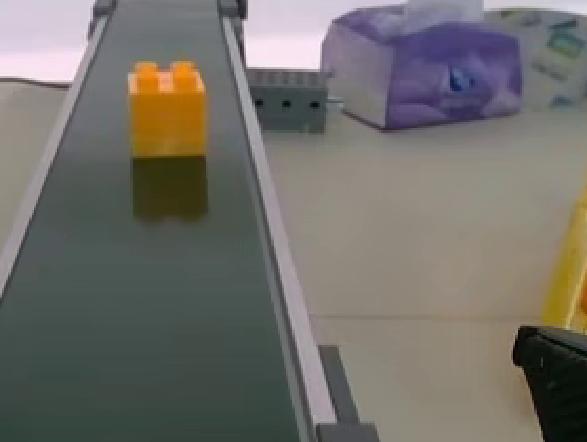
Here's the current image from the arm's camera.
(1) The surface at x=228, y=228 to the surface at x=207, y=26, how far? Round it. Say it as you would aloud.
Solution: thirty-five centimetres
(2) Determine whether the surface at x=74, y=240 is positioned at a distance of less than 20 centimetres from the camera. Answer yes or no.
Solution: no
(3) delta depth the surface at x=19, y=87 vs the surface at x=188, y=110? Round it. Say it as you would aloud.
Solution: thirty-three centimetres
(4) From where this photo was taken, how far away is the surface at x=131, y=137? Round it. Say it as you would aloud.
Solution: thirty-six centimetres
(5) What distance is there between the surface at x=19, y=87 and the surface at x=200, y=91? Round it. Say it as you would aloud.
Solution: thirty-eight centimetres
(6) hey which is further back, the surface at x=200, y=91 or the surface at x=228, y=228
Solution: the surface at x=200, y=91
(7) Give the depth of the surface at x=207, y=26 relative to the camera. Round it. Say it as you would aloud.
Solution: sixty centimetres
